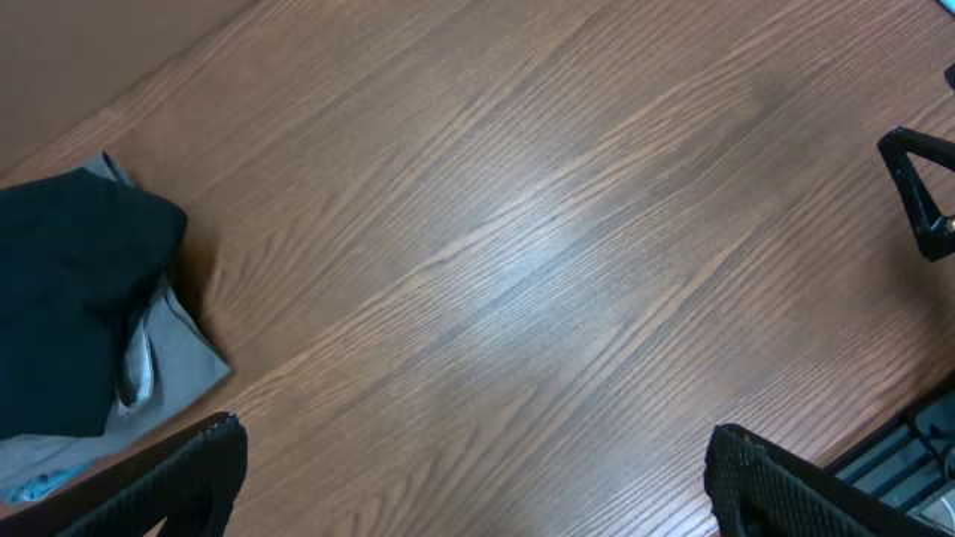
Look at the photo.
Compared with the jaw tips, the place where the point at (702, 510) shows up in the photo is lower.
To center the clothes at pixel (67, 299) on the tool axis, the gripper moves 32.0 centimetres to the left and 11.2 centimetres down.
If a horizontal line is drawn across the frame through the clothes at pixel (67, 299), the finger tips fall below it.
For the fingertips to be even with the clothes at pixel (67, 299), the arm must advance 25.3 centimetres.
